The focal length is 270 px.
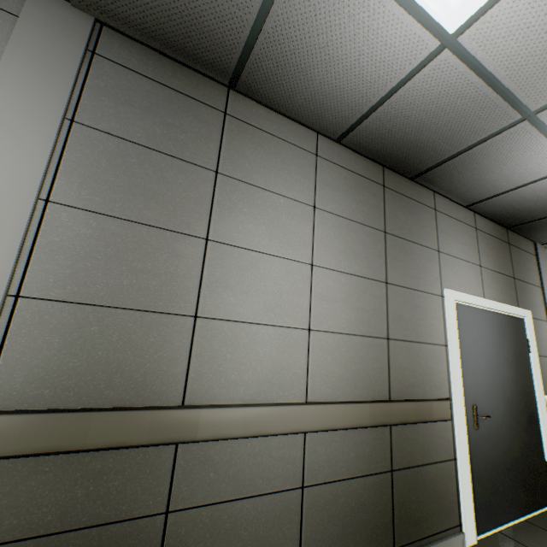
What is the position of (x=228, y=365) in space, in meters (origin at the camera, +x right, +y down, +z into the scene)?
(-0.27, 0.55, 1.65)

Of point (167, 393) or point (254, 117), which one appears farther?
point (254, 117)

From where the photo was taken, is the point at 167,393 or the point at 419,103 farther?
the point at 419,103

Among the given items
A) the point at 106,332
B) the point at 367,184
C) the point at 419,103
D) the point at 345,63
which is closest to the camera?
the point at 106,332

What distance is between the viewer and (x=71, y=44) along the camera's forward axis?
154cm

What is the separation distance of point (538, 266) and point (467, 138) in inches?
121

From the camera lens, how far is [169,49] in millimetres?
1775

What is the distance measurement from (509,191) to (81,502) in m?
4.29

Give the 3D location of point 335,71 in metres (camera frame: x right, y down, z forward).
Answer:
(0.41, -1.35, 1.83)

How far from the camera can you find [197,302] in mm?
1632

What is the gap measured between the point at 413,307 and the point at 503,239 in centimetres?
229

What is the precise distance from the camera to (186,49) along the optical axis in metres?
1.76

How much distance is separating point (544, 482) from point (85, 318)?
4748mm

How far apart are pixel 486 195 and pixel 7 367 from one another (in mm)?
4204

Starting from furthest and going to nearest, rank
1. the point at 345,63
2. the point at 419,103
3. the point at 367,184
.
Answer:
the point at 367,184
the point at 419,103
the point at 345,63

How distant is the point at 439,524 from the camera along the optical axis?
221cm

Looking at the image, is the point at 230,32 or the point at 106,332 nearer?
the point at 106,332

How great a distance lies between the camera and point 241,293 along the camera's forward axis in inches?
69.9

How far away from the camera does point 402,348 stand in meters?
2.38

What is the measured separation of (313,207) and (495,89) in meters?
1.44

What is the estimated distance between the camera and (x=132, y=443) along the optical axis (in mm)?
1313

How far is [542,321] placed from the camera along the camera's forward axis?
12.5 feet

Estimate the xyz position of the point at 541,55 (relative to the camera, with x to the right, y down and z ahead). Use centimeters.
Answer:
(160, -131, 163)
